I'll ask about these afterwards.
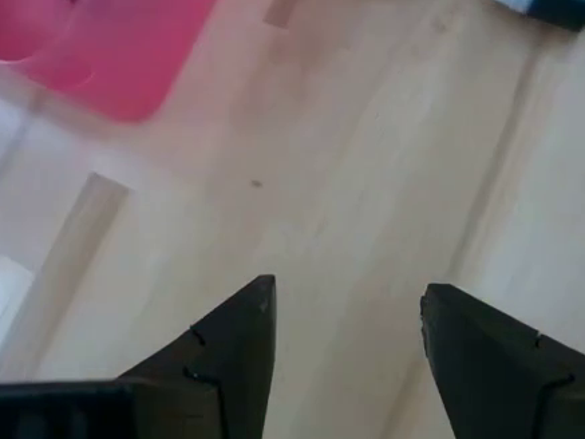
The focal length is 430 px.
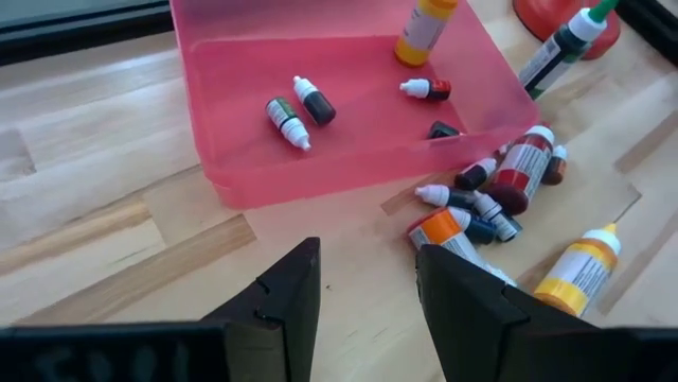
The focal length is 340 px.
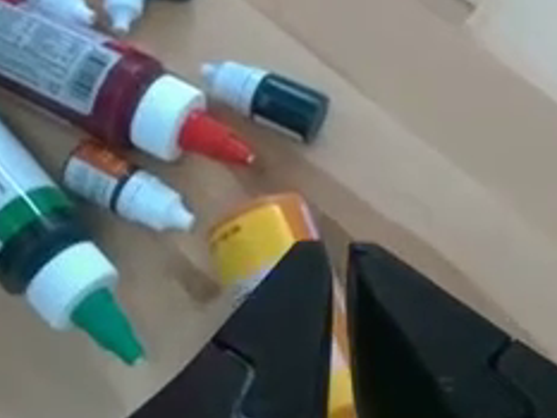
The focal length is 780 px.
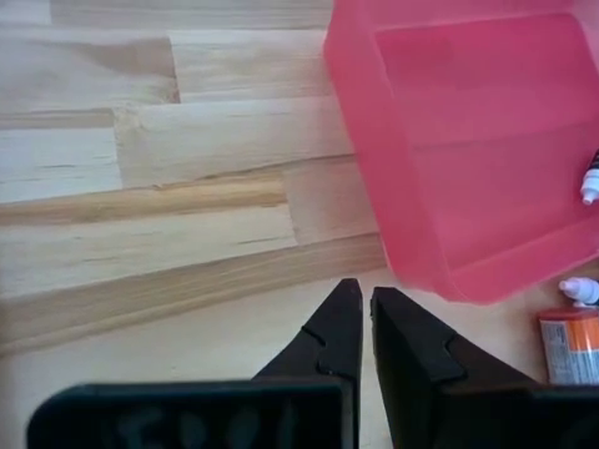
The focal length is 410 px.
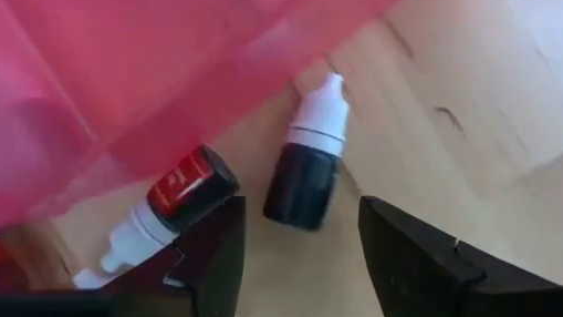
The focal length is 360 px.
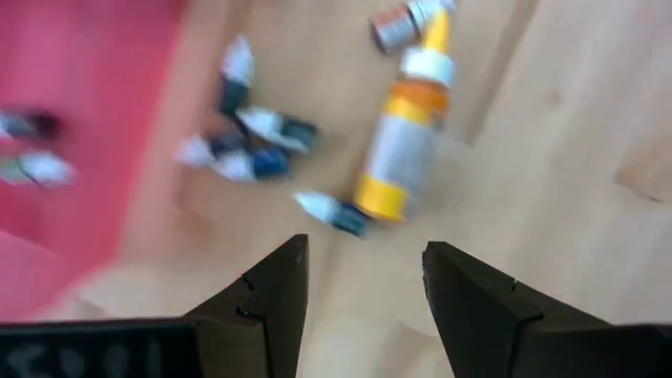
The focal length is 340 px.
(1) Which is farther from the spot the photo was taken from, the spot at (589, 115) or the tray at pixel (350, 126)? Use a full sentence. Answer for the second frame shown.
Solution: Between the tray at pixel (350, 126) and the spot at (589, 115), the one that lies farther from the camera is the spot at (589, 115).
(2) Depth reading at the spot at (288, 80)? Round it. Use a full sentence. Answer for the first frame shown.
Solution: Along the camera's viewing axis, the spot at (288, 80) is 19 cm out.
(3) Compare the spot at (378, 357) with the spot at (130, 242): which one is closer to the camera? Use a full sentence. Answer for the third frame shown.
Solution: Of the spot at (378, 357) and the spot at (130, 242), the camera is closer to the spot at (378, 357).
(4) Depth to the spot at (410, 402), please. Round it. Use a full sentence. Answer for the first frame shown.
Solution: Judging by eye, the spot at (410, 402) is 16 cm from the camera.
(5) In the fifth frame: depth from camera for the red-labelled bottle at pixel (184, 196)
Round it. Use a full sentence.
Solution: The range from the camera to the red-labelled bottle at pixel (184, 196) is 11 cm.
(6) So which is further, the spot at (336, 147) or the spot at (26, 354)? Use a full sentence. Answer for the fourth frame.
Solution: Between the spot at (336, 147) and the spot at (26, 354), the object deeper in the scene is the spot at (336, 147).
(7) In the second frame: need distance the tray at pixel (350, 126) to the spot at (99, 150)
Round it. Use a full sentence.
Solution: The estimated distance from the spot at (99, 150) to the tray at pixel (350, 126) is 19 cm.
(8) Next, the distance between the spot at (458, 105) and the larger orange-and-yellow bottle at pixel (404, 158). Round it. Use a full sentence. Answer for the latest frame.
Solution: Measured point to point, the spot at (458, 105) and the larger orange-and-yellow bottle at pixel (404, 158) are 6 cm apart.
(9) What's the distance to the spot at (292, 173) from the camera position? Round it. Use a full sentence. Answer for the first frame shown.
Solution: The spot at (292, 173) appears at a camera distance of 18 cm.
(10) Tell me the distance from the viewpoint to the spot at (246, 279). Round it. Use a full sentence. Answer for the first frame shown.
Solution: The picture puts the spot at (246, 279) at a depth of 18 cm.
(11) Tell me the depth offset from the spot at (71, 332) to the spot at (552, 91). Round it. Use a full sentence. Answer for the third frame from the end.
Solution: The spot at (552, 91) is more remote from the camera than the spot at (71, 332) by 10 cm.
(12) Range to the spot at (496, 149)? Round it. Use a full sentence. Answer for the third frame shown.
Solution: The scene depth at the spot at (496, 149) is 28 cm.
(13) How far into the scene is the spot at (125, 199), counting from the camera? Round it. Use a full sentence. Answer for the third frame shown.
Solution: The camera's distance to the spot at (125, 199) comes out to 27 cm.
